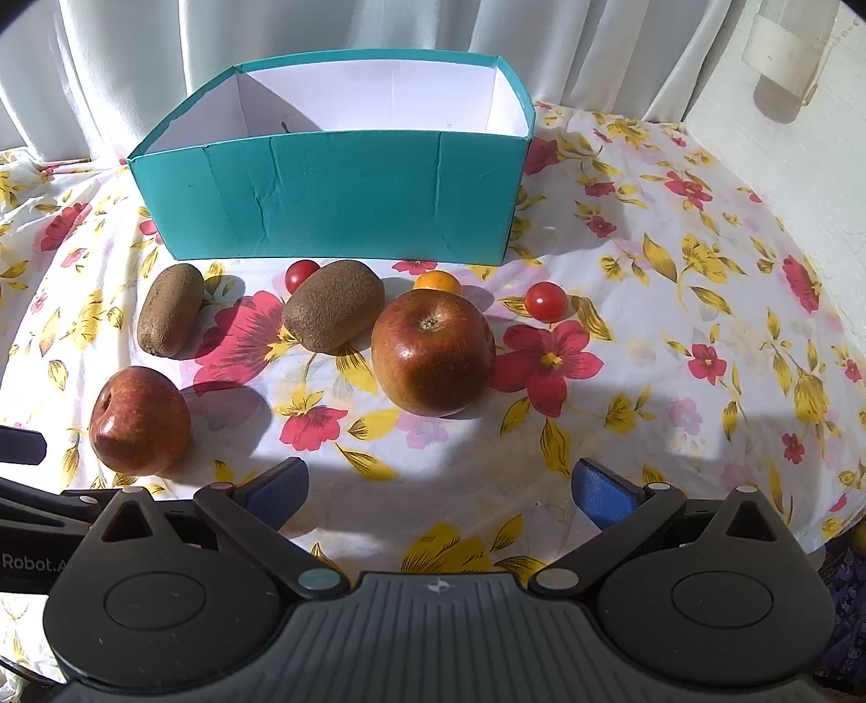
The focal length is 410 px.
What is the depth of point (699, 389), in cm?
25.5
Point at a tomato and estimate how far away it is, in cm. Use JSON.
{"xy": [545, 298], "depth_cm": 26.1}
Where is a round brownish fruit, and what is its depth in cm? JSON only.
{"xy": [434, 347], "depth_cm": 19.9}
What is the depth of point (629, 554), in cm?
6.0
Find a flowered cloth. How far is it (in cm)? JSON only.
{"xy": [702, 364], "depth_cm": 26.7}
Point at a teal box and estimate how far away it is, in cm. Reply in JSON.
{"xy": [368, 152], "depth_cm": 21.3}
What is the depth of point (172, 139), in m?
0.252
